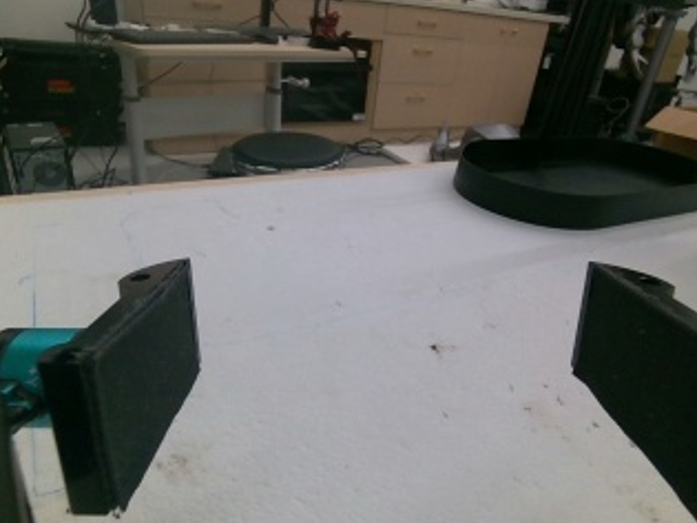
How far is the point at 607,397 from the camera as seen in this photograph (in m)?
0.09

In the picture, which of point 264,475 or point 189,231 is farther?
point 189,231

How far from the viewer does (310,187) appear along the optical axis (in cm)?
42.1

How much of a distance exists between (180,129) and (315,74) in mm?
1128

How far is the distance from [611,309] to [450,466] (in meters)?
0.11

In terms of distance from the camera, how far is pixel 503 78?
3165mm

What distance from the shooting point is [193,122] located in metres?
1.83

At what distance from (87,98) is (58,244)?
7.949 ft

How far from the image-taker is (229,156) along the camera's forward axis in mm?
1362

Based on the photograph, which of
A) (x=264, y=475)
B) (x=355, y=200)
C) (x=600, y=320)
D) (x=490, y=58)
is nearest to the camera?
(x=600, y=320)

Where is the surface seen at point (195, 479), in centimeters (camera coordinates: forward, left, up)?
(16.1, 5.2, -7.4)

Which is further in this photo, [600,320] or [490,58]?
[490,58]

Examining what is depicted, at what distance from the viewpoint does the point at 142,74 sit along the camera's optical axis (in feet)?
7.28

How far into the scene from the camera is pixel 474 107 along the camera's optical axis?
125.24 inches

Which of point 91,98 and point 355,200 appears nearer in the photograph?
point 355,200

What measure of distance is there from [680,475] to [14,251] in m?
0.32

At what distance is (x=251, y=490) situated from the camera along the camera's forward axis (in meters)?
0.16

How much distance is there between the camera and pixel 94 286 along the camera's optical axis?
0.25 meters

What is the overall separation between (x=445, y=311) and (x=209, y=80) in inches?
89.92

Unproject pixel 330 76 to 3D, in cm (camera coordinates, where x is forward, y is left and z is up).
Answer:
(272.2, 10.1, 104.7)

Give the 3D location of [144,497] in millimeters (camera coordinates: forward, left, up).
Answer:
(153, 66, -76)

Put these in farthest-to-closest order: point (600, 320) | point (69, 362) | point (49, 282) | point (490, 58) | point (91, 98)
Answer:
point (490, 58)
point (91, 98)
point (49, 282)
point (600, 320)
point (69, 362)

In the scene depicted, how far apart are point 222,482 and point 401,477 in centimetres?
6.2
